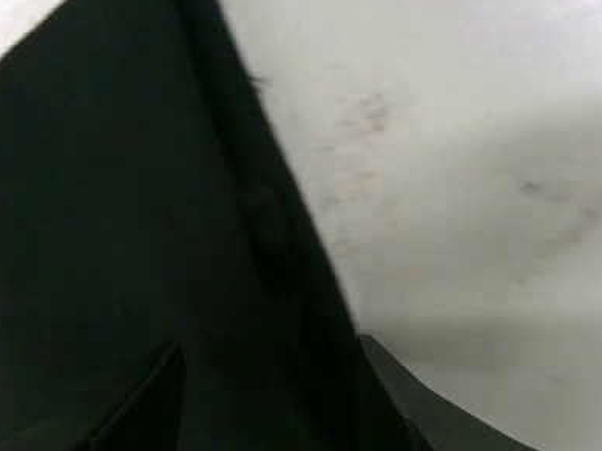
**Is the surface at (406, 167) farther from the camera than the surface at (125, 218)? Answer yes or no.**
No.

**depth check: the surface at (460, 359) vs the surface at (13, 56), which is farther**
surface at (13, 56)

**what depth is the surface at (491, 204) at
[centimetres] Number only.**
12.5

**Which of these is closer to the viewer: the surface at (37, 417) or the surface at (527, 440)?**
surface at (527, 440)

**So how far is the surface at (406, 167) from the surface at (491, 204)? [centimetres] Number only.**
2.0

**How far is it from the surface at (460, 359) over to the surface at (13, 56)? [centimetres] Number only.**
15.9

